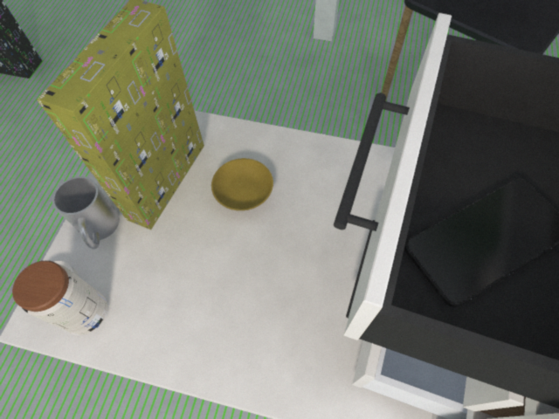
### Which is nearer to us in this shot, the bowl at pixel [242, 184] or pixel [458, 148]?
Comparing the bowl at pixel [242, 184] and pixel [458, 148], the smaller distance from the camera belongs to pixel [458, 148].

### Now determine: the jar at pixel [59, 298] or the mug at pixel [92, 216], which is farther from the camera?
Between the jar at pixel [59, 298] and the mug at pixel [92, 216], the greater distance from the camera belongs to the mug.

### Determine whether pixel [80, 215] is positioned at a distance of less than 50 centimeters from the camera. Write 1 for yes and 0 for no.
0

### pixel [433, 138] vs pixel [414, 381], which is further away
In this photo, of pixel [433, 138] and pixel [414, 381], the more distant one is pixel [414, 381].

### Which is farther away in this picture, pixel [526, 244] or the box at pixel [129, 112]?
Between pixel [526, 244] and the box at pixel [129, 112], the more distant from the lens is the box at pixel [129, 112].

